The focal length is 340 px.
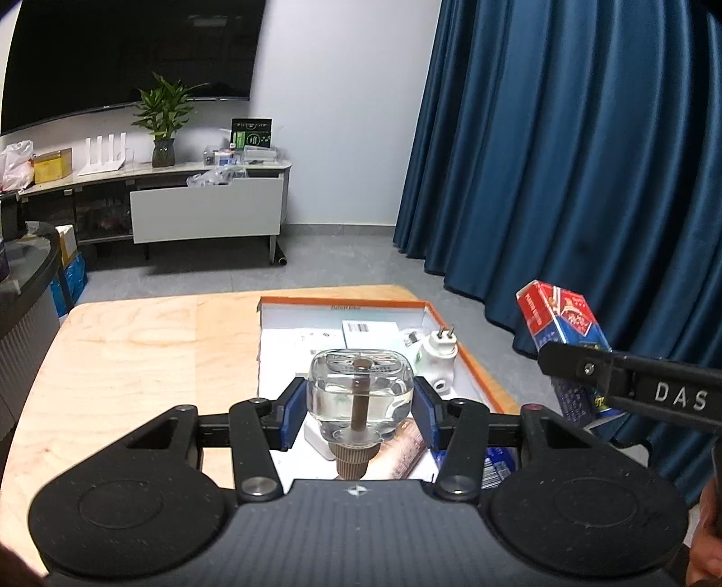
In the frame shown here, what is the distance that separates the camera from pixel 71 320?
353mm

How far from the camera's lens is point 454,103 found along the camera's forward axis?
135.8cm

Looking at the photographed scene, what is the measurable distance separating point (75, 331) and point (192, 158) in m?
1.327

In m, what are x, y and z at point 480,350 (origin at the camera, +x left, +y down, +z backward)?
(-0.424, 0.146, -1.140)

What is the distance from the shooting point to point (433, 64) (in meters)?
1.354

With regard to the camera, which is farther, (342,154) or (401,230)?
(401,230)

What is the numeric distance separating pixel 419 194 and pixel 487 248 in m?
0.508

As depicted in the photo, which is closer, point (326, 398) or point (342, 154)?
point (326, 398)

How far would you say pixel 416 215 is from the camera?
167.2cm

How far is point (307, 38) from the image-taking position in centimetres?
121.6

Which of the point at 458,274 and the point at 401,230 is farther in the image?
the point at 401,230

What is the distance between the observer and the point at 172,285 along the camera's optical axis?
1.181 meters

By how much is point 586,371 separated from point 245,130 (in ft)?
5.237

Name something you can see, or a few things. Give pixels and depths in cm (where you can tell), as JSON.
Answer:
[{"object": "shallow orange-edged box", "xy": [469, 384], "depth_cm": 35.5}, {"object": "wooden table", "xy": [136, 343], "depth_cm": 35.2}, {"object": "clear glass bottle", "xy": [360, 389]}]

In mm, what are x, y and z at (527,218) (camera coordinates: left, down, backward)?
(-609, -333, -1097)

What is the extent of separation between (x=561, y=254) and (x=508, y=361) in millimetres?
416

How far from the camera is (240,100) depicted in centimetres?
125.3

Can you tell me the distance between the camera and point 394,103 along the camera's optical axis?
153.1 cm
